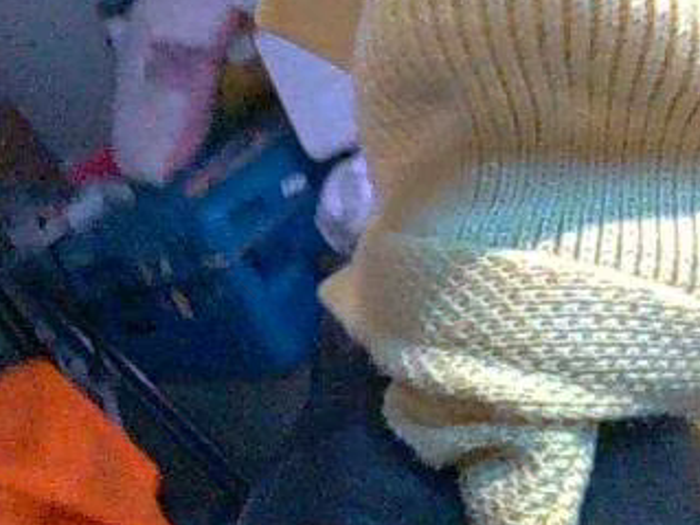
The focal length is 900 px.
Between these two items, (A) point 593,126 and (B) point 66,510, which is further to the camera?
(B) point 66,510

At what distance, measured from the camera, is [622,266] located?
0.06 meters

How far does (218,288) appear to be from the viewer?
44.56 inches

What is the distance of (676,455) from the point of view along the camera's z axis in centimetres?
6.2

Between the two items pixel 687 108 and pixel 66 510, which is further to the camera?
pixel 66 510

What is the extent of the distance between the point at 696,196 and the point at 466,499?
0.088ft

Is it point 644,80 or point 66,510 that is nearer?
point 644,80

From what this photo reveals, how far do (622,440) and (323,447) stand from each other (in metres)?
0.02

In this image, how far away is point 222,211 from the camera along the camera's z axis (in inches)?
43.46

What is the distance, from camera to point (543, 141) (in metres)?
0.06

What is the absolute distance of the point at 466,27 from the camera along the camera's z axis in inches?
2.35

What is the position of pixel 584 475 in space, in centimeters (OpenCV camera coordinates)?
(1.6, 1.5, 6.1)

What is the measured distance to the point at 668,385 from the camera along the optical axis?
0.06 meters

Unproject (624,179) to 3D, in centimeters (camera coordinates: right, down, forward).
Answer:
(1.9, -0.6, 6.1)

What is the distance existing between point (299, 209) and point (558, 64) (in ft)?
3.69

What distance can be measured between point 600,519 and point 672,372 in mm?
11

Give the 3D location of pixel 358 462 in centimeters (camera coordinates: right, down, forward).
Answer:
(0.1, 1.4, 6.3)

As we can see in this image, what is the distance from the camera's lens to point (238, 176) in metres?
1.12

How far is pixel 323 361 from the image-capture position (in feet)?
0.24
